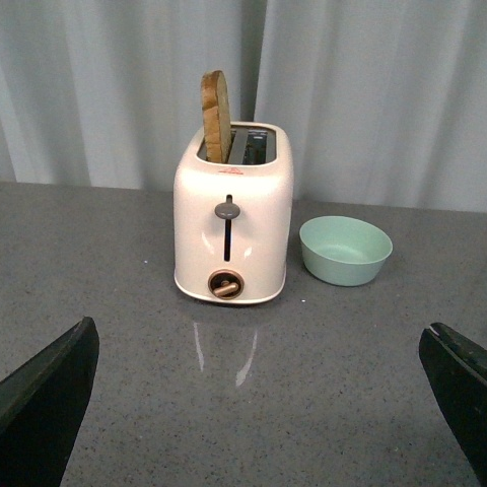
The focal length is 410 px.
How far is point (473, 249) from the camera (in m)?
0.614
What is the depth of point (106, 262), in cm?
55.6
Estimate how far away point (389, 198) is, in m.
0.734
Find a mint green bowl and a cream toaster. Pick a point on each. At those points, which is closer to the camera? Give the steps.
Mint green bowl: at (345, 251), depth ≈ 58.5 cm
Cream toaster: at (232, 207), depth ≈ 38.4 cm
Comparison: 38.4 < 58.5
Closer to the camera: cream toaster
